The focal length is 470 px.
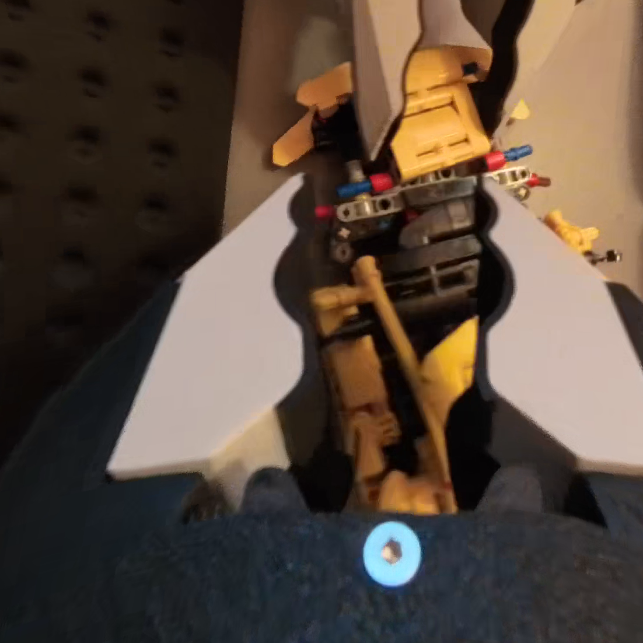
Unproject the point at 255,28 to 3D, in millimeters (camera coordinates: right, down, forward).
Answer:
(-29, -129, 194)

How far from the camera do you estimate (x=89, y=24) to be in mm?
169

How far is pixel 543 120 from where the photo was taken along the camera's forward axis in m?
0.21

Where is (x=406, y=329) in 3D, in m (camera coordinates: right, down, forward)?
(0.033, 0.002, 0.175)

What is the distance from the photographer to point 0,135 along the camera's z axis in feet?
0.56

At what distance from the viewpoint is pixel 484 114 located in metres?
0.17

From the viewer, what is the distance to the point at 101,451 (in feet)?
0.24

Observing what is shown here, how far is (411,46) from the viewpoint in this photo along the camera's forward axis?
134mm

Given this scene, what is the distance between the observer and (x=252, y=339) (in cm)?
8.5

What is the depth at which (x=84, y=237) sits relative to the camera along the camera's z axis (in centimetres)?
18.2

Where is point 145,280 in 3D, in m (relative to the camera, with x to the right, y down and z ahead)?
(-0.063, -0.018, 0.188)

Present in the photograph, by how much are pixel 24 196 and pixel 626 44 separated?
0.28 metres

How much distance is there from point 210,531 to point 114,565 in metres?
0.01

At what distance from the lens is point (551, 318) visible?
0.08 metres

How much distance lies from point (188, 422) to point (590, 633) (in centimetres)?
5.4
